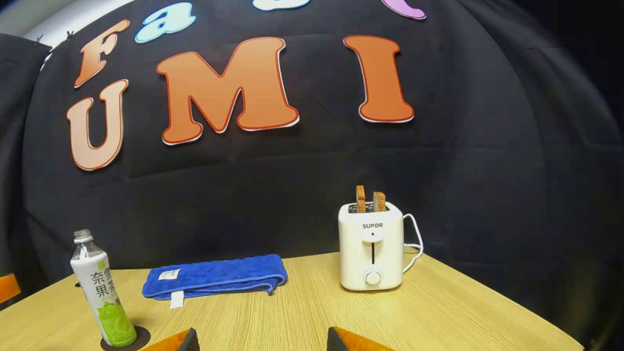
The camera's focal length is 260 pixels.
Prompt: Depth estimate for the folded blue towel at pixel (216, 276), please.
Response: The depth is 552 mm.

Prompt: Distance of the coaster at pixel (143, 336) from the lens?
Response: 276 mm.

Prompt: Can you tell me which is farther away, pixel (94, 322) or pixel (230, 156)?
Response: Farther: pixel (230, 156)

Prompt: Please report the distance between the lens and the white toaster at pixel (371, 244).
Response: Maybe 467 mm.

